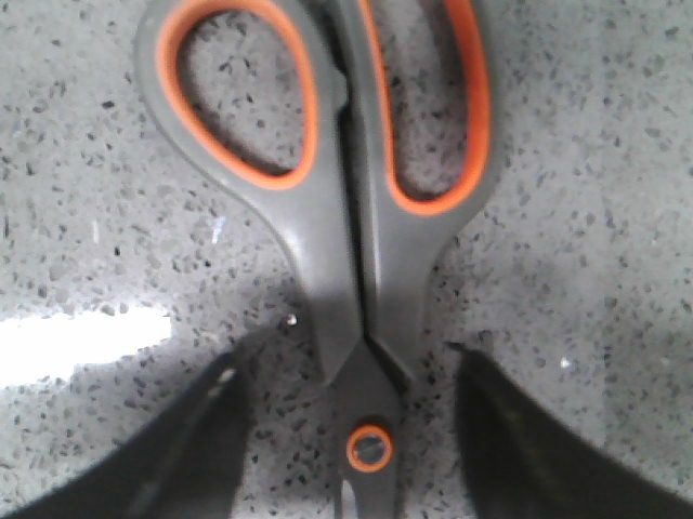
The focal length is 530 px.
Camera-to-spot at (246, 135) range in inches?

4.9

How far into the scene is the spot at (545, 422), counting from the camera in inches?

3.3

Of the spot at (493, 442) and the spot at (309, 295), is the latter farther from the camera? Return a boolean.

true

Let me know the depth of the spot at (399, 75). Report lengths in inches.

5.0

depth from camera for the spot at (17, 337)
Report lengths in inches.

4.8

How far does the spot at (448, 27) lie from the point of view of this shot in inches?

5.0

